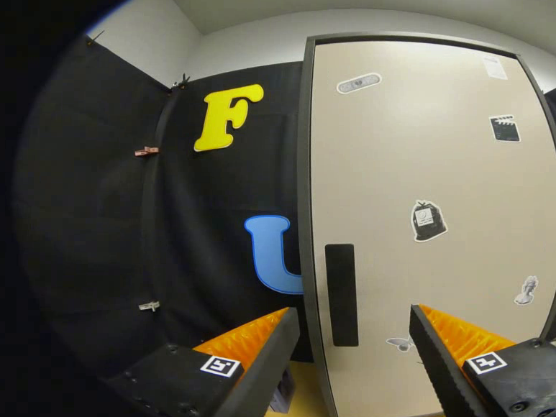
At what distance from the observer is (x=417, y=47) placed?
214 millimetres

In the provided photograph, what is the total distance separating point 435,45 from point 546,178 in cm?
26.9

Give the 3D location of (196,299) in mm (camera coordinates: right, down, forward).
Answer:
(-313, 352, 748)

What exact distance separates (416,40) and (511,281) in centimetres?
40.6

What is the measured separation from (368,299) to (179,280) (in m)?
0.731

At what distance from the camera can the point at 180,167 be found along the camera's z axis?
2.641 ft

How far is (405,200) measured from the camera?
214 millimetres

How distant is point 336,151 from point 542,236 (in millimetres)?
280

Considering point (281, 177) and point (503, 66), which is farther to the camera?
point (281, 177)

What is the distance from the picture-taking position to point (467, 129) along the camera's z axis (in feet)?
0.613

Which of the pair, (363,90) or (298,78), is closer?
(363,90)

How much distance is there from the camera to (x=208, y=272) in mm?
739

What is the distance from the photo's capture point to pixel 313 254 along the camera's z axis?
0.246 metres

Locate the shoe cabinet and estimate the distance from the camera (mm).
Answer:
(436, 179), 201 mm

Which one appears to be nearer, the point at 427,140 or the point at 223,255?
the point at 427,140

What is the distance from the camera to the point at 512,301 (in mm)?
150

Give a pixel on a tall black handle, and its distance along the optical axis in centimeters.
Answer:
(342, 294), 23.1 centimeters

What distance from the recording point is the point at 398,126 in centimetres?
22.0

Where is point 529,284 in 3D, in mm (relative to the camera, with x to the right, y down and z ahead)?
(281, 110, 142)
